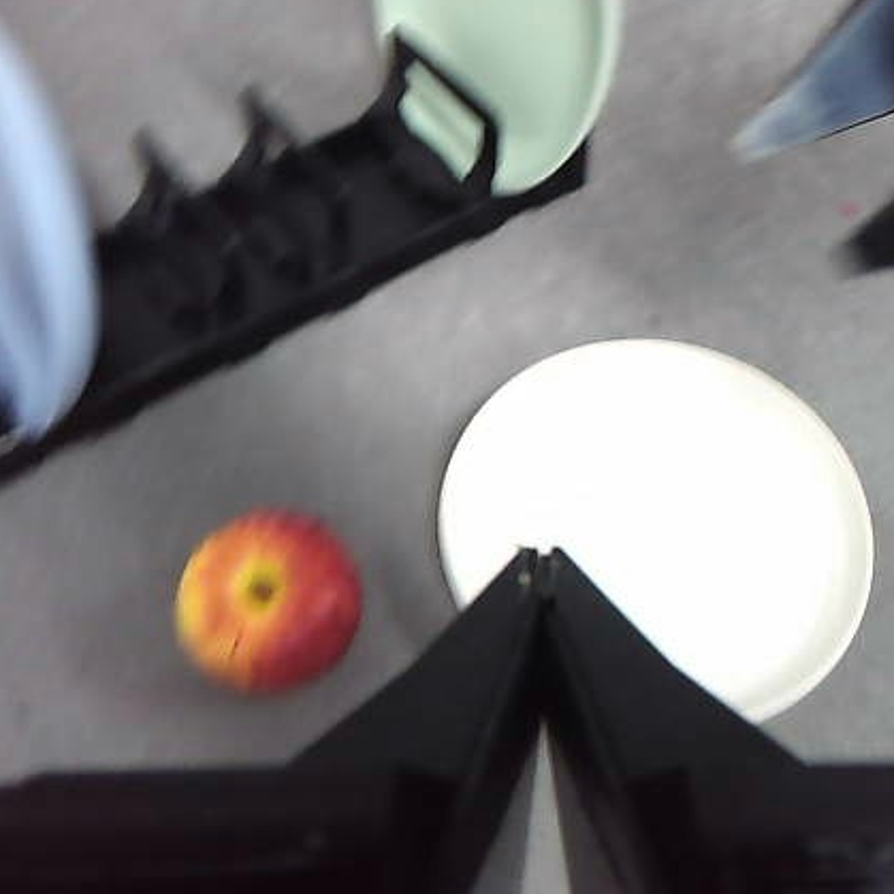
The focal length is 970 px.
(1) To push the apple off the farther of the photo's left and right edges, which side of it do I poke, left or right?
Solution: left
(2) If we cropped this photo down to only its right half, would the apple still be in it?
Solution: no
